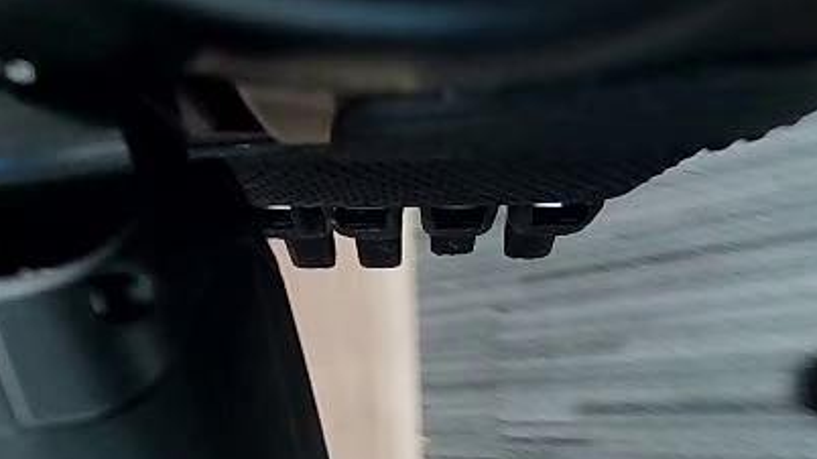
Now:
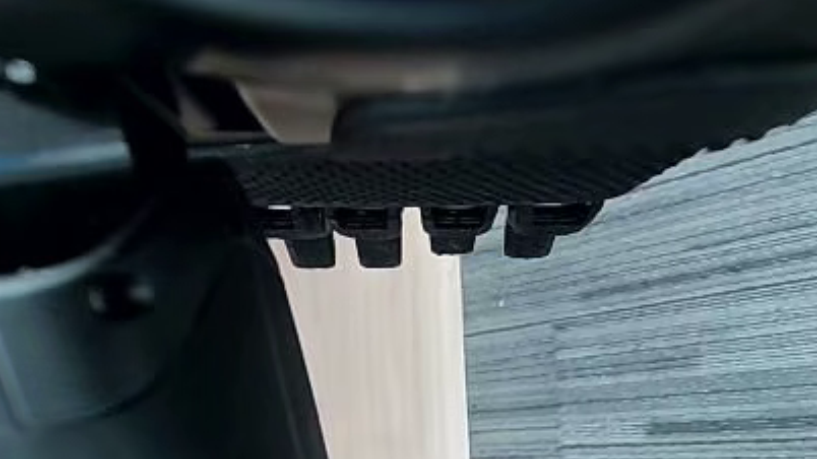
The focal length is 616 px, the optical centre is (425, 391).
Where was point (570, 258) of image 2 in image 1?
hidden
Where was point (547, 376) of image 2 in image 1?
[487, 356]
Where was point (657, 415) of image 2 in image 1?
[584, 396]
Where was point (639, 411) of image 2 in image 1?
[568, 391]
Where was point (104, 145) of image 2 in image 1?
on the gripper
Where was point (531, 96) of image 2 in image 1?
on the gripper
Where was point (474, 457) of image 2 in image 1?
[424, 432]
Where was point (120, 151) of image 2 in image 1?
on the gripper
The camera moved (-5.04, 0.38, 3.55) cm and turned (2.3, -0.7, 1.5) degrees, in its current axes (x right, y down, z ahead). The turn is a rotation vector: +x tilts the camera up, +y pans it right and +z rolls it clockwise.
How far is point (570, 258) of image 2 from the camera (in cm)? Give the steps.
In image 1: hidden, so can't triangulate
Depth ≈ 66.6 cm
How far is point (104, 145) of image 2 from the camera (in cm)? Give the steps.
In image 1: it moves with the camera, so can't triangulate
Depth ≈ 4.8 cm
